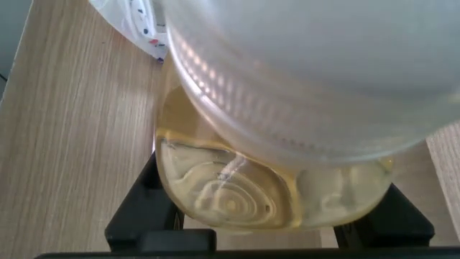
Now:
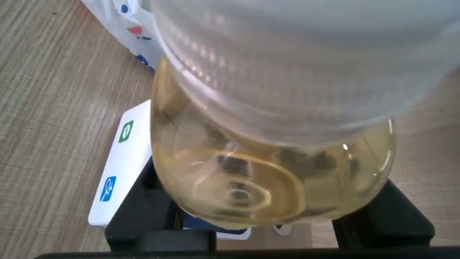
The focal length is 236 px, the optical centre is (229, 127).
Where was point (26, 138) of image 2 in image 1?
[110, 119]
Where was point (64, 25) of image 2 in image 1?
[110, 49]
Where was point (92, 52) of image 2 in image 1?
[129, 62]
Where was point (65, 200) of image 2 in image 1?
[136, 150]
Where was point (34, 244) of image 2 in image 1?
[128, 172]
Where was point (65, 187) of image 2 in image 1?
[135, 143]
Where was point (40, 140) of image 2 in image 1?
[116, 119]
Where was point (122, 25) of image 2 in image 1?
[145, 41]
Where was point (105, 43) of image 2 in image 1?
[135, 54]
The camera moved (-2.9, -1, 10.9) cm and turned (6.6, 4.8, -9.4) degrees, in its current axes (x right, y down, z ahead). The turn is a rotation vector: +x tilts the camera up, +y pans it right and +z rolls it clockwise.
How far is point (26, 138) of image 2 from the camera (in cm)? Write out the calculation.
In image 1: (110, 119)
Lens distortion: small
Corrected for the turn = (110, 119) rotated by (-6.6, -4.8, 9.4) degrees = (85, 124)
Disparity in x = 85 - 26 = 59 px
Pixels from centre = 85 - 229 = -144 px
Depth = (focal length * move right - pixels from centre * move ahead) / disparity = (236 * (-2.9) - (-144) * 10.9) / 59 = (-684.4 - (-1569.6)) / 59 = 885.2 / 59 = 15.0 cm
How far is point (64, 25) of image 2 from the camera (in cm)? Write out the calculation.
In image 1: (110, 49)
Lens distortion: small
Corrected for the turn = (110, 49) rotated by (-6.6, -4.8, 9.4) degrees = (102, 55)
Disparity in x = 102 - 64 = 38 px
Pixels from centre = 102 - 229 = -127 px
Depth = (focal length * move right - pixels from centre * move ahead) / disparity = (236 * (-2.9) - (-127) * 10.9) / 38 = (-684.4 - (-1384.3)) / 38 = 699.9 / 38 = 18.4 cm
